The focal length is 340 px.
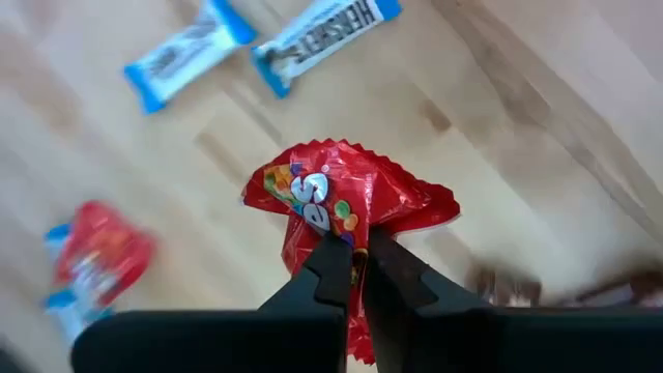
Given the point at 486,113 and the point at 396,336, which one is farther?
the point at 486,113

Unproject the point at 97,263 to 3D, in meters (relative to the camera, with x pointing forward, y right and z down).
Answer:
(0.252, -0.175, 0.060)

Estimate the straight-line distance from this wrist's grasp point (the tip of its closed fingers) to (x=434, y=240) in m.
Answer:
0.12

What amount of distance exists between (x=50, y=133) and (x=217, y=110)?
5.67 inches

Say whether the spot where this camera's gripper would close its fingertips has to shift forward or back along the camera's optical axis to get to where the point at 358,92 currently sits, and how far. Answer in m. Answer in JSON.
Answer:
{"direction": "forward", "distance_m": 0.095}

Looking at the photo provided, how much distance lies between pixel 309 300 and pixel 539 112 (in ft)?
0.61

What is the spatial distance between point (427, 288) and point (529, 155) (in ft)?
0.54

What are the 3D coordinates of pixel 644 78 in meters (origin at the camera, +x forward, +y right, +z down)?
(0.174, 0.164, -0.055)

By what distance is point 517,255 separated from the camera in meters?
0.21

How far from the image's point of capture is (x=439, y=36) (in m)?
0.19

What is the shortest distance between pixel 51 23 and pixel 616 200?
38.1cm

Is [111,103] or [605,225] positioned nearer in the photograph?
[605,225]

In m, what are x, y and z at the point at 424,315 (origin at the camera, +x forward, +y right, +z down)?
(0.058, 0.016, 0.022)

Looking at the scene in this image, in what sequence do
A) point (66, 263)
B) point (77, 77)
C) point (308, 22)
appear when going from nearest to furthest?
1. point (308, 22)
2. point (77, 77)
3. point (66, 263)

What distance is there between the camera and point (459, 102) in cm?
19.4

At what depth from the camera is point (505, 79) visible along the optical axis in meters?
0.19

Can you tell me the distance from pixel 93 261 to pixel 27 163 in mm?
101

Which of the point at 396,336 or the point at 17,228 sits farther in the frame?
the point at 17,228

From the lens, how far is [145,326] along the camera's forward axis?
3.4cm

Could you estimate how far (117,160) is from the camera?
0.25 meters

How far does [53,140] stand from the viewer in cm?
25.8

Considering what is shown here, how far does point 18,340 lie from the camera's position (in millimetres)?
328

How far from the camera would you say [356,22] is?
18.4 centimetres

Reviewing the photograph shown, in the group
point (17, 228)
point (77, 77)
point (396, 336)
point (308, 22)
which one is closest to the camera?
point (396, 336)

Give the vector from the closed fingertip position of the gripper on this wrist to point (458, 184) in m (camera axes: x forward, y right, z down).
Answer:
(0.098, 0.068, -0.018)

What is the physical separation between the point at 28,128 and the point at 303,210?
11.06 inches

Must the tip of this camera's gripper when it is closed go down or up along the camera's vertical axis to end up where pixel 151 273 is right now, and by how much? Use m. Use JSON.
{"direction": "down", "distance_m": 0.054}
